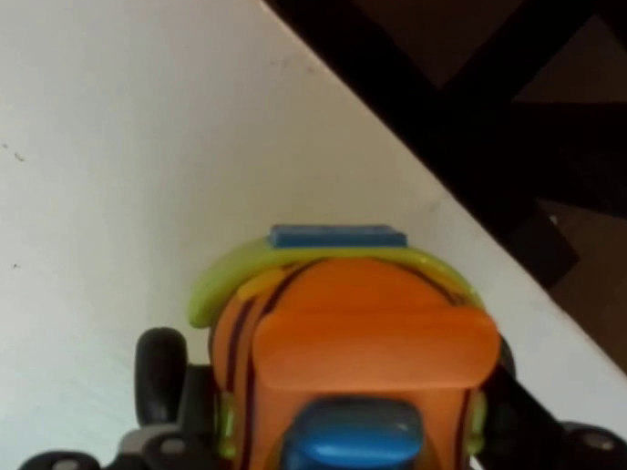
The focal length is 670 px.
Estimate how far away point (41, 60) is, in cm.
19.0
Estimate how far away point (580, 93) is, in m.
0.884
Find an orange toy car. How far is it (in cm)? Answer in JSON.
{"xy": [338, 413], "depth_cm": 13.7}
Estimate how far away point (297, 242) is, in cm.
16.2
